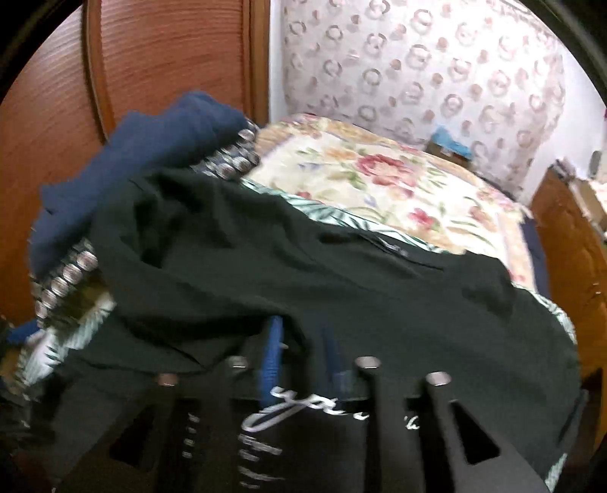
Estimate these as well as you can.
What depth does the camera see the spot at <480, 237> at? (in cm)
Around 66.0 centimeters.
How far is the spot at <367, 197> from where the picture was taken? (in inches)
29.2 inches, roughly.
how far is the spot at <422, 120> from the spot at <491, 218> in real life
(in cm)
They're about 108.6 centimeters apart.
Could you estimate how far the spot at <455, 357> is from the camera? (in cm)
Approximately 14.4 centimeters.
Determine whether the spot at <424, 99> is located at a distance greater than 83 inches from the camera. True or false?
False
